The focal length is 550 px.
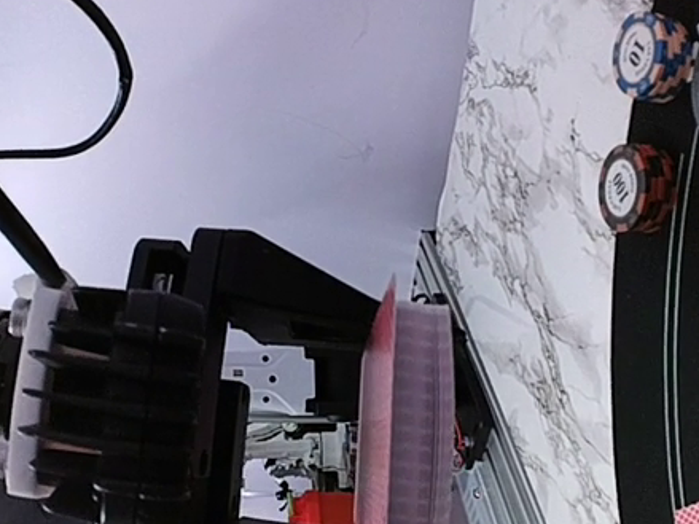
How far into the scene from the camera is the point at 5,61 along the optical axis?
532 mm

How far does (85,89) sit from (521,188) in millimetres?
491

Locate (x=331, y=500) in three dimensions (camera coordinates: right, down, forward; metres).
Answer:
(-0.032, 0.380, 0.820)

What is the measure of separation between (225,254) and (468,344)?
38.1 centimetres

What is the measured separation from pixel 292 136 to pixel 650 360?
0.489m

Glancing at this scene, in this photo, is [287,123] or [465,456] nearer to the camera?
[465,456]

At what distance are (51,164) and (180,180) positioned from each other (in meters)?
0.173

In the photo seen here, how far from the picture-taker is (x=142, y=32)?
536mm

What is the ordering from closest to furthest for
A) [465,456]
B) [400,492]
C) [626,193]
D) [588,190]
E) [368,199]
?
[400,492] < [626,193] < [588,190] < [465,456] < [368,199]

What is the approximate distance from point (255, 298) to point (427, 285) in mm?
524

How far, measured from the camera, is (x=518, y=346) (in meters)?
0.380

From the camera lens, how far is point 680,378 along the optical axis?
19.6 cm

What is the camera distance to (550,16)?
12.99 inches

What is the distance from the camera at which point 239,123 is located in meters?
0.608

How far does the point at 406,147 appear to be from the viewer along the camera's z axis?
2.098ft

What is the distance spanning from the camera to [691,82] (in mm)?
180

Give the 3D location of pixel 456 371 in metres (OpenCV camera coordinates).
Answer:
(0.099, 0.102, 0.497)

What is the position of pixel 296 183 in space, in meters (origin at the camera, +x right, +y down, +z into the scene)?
(-0.064, -0.094, 0.659)

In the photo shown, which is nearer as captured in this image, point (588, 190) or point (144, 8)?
point (588, 190)

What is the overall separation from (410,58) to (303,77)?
119mm

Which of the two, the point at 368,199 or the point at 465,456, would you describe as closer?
the point at 465,456

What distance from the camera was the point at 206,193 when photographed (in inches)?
25.89

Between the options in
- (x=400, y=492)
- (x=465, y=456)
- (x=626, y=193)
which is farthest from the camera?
(x=465, y=456)
